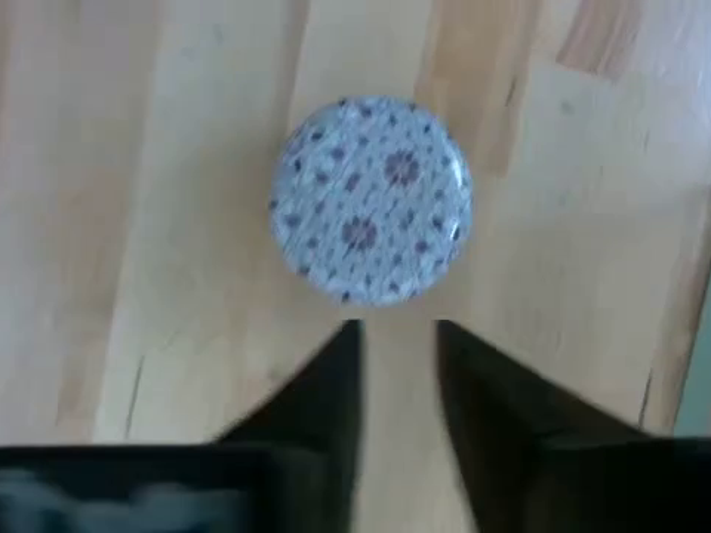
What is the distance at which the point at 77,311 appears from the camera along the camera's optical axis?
165mm

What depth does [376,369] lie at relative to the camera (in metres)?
0.187

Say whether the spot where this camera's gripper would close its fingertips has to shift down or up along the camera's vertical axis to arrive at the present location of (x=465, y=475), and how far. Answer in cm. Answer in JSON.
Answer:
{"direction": "down", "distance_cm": 1.9}

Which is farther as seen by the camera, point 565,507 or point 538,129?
point 538,129

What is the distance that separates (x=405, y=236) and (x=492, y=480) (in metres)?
0.062

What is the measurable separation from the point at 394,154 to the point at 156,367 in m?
0.115

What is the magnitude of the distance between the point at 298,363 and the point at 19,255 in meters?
0.100

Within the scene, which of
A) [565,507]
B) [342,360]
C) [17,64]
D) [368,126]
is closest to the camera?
[565,507]

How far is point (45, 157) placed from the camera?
159mm

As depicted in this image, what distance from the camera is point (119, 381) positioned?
17.0 centimetres

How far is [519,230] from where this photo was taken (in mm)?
192

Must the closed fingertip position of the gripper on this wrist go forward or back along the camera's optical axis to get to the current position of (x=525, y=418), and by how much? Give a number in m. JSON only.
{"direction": "back", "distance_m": 0.046}

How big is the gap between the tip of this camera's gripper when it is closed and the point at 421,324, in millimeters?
81

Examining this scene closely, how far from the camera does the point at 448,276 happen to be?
18.8 centimetres

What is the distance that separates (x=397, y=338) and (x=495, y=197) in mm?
67

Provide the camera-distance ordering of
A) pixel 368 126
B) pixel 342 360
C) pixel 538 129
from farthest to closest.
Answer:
1. pixel 538 129
2. pixel 368 126
3. pixel 342 360

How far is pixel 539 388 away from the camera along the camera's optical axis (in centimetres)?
7.2

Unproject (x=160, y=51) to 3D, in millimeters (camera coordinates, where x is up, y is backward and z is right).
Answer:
(73, -162, -66)

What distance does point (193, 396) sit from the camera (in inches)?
6.89

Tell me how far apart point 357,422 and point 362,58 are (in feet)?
0.443

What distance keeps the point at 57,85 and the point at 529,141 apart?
170 millimetres

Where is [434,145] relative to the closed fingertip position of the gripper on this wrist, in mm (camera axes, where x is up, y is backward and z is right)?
(48, -11, 7)

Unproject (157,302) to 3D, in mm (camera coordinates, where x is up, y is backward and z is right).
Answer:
(-13, -170, -69)

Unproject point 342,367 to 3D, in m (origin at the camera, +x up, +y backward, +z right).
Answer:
(-0.017, -0.080, -0.002)

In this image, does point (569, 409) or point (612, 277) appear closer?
point (569, 409)

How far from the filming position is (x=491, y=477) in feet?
0.243

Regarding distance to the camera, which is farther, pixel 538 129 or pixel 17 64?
pixel 538 129
